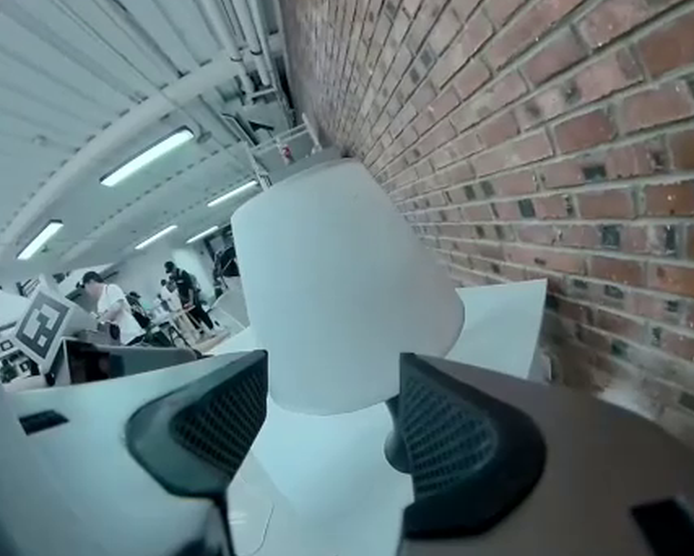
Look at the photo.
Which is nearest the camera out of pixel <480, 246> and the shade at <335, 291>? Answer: shade at <335, 291>
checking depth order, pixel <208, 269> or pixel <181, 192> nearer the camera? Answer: pixel <181, 192>
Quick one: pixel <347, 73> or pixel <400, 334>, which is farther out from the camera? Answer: pixel <347, 73>
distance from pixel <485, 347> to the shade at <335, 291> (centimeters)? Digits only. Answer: 40.8
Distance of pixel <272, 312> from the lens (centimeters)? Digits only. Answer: 18.1
